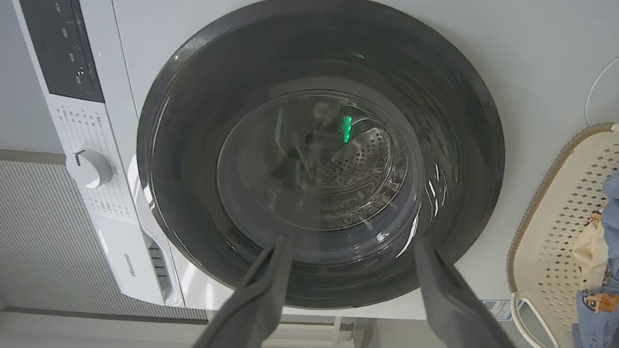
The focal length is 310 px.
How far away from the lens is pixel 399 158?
1.477 ft

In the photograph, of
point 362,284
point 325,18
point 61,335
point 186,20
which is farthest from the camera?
point 61,335

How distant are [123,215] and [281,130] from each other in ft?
0.895

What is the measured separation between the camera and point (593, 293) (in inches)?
14.72

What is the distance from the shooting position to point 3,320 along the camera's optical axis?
5.328ft

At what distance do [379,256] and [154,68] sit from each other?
40.1cm

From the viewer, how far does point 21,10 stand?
1.174ft

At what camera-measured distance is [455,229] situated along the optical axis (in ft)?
1.421

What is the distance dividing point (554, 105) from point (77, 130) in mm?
605

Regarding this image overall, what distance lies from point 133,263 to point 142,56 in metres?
0.346

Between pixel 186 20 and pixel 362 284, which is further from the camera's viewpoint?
pixel 362 284

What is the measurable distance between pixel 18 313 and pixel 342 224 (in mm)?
1996

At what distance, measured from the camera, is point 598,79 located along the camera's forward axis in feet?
1.131

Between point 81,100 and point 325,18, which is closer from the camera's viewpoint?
point 325,18

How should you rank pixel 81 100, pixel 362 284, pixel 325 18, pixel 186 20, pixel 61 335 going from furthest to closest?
1. pixel 61 335
2. pixel 362 284
3. pixel 81 100
4. pixel 186 20
5. pixel 325 18

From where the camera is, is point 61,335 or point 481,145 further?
point 61,335

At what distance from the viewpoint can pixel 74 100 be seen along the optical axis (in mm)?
404

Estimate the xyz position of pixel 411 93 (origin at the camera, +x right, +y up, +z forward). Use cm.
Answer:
(11.5, 9.0, 34.7)

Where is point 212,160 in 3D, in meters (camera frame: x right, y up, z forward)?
(-0.125, 0.016, 0.425)

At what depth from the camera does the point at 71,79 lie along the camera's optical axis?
391 millimetres

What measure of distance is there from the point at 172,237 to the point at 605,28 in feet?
1.981

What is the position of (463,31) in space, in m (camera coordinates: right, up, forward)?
(0.169, 0.157, 0.335)

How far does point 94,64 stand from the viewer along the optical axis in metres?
0.379
